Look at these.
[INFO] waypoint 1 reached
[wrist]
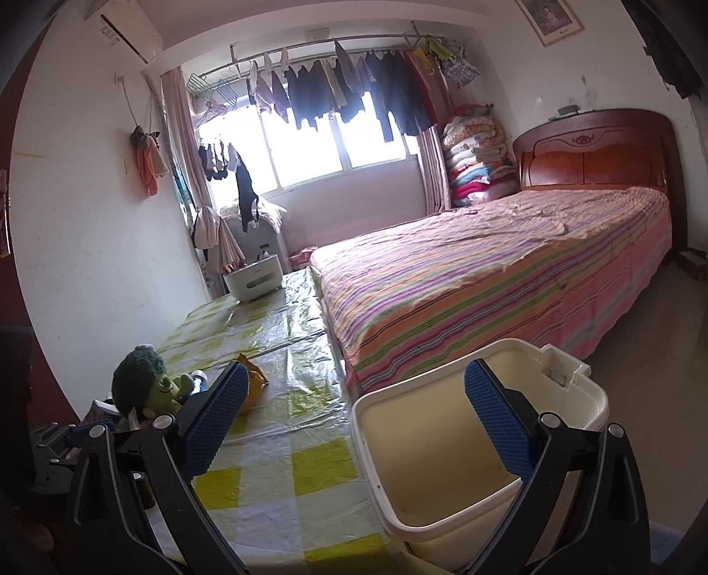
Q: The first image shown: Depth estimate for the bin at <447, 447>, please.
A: The depth is 0.28 m.
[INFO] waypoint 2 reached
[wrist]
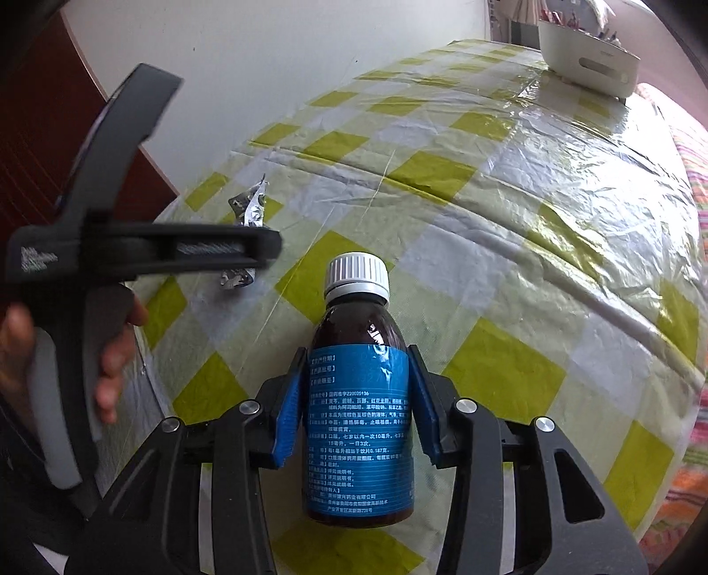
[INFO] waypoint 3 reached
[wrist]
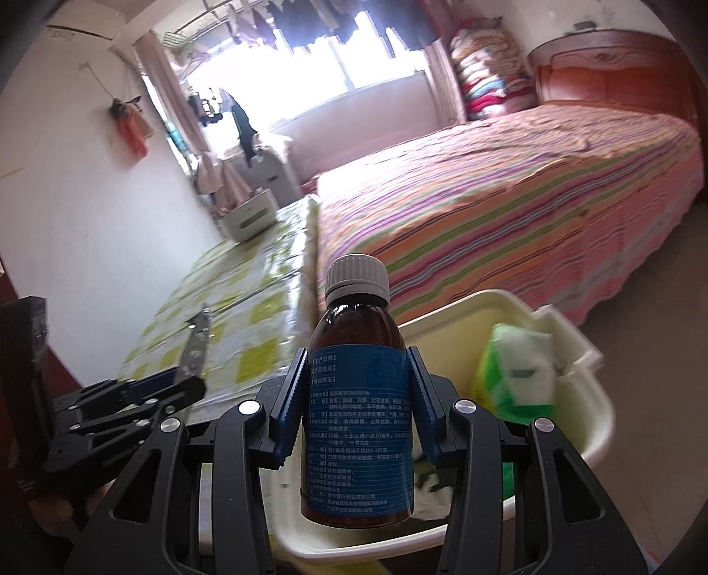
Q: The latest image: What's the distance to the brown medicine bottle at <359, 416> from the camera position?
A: I'd estimate 0.08 m.
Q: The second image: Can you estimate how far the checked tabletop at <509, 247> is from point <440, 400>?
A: Looks like 0.11 m.
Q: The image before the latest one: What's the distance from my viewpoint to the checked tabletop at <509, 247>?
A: 0.14 m.
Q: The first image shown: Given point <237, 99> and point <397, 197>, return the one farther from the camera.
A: That would be point <397, 197>.
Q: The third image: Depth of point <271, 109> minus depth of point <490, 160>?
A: The gap is 1.68 m.
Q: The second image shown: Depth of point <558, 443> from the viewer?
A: 0.05 m.
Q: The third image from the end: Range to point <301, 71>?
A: Roughly 1.88 m.
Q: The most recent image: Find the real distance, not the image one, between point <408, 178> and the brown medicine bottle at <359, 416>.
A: 0.63 m
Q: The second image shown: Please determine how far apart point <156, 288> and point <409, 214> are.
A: I'd say 0.23 m.
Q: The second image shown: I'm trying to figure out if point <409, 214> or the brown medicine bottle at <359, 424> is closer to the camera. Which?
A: The brown medicine bottle at <359, 424> is closer to the camera.
